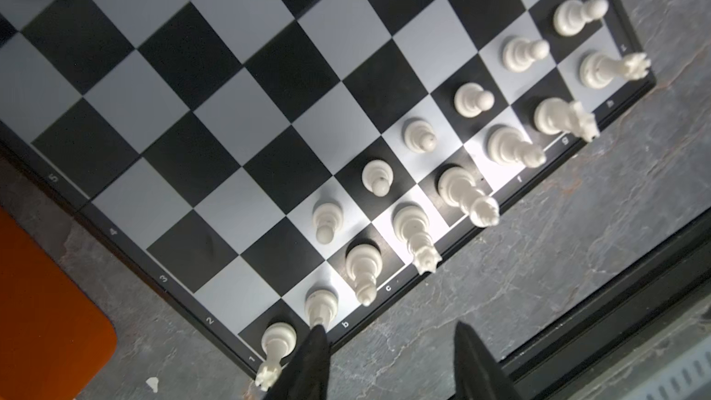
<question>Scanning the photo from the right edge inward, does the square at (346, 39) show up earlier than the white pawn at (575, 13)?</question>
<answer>no</answer>
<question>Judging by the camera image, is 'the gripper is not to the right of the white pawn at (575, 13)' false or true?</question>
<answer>true</answer>
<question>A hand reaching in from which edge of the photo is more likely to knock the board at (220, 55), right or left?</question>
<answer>left</answer>
